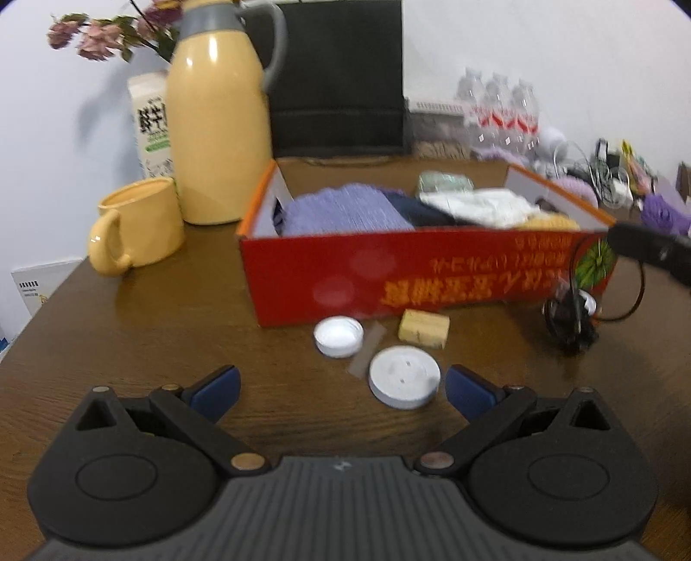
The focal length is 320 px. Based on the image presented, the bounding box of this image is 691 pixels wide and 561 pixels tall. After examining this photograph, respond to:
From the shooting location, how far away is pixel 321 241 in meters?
0.182

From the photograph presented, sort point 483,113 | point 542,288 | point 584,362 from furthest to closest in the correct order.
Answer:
1. point 483,113
2. point 542,288
3. point 584,362

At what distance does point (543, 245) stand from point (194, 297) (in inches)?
11.01

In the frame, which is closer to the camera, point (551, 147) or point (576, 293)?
point (576, 293)

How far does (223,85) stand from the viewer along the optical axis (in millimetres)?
296

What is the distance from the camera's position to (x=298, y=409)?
0.166 meters

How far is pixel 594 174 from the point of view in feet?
1.799

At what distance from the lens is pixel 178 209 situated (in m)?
0.326

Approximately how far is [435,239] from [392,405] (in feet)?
0.329

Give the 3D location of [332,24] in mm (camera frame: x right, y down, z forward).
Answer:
(-17, -405, 373)

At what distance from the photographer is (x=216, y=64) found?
0.925 ft

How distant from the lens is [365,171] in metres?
0.381

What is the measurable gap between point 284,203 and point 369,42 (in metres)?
0.306

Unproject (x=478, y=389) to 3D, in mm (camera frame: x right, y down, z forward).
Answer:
(49, 37, 107)

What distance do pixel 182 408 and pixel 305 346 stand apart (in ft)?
0.425

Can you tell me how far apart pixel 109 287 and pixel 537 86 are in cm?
83.4

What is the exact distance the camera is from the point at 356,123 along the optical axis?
46.2 centimetres

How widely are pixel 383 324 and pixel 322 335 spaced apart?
0.045 meters

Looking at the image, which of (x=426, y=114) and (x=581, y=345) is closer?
(x=581, y=345)

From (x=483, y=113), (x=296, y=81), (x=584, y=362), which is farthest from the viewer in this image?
(x=483, y=113)

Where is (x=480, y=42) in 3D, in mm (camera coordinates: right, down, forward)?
(272, -491, 461)

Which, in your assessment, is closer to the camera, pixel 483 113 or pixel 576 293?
pixel 576 293

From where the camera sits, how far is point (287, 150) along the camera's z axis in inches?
18.99
